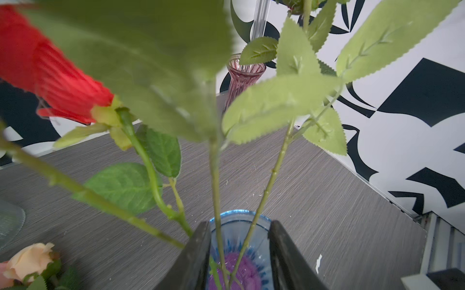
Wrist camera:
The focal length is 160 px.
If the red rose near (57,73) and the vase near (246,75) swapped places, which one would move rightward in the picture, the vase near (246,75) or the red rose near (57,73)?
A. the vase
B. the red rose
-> B. the red rose
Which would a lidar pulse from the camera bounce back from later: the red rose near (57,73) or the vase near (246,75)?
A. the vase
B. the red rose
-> A. the vase
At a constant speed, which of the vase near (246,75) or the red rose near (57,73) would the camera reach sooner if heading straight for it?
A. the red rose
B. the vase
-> A. the red rose
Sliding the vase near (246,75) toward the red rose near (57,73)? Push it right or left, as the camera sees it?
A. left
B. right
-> A. left
